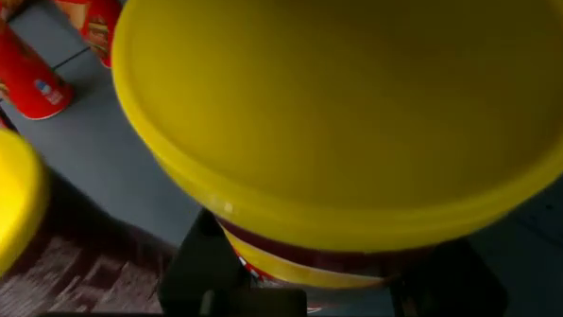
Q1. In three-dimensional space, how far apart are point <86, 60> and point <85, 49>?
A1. Straight line: 2.9 cm.

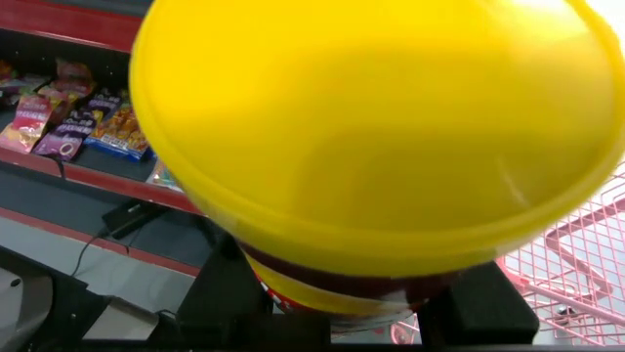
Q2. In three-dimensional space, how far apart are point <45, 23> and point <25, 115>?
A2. Straight line: 59.6 cm.

